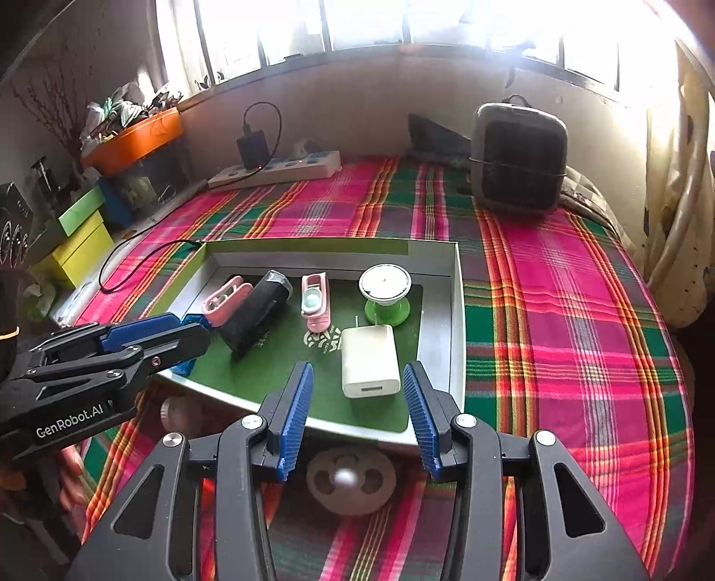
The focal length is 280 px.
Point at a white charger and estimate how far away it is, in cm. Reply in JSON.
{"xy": [371, 370], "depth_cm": 15.1}
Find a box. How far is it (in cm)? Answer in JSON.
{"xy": [430, 338], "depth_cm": 18.4}
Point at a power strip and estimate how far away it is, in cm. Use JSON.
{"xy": [316, 166], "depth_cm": 40.0}
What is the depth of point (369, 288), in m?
0.178
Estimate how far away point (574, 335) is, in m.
0.166
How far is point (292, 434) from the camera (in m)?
0.078
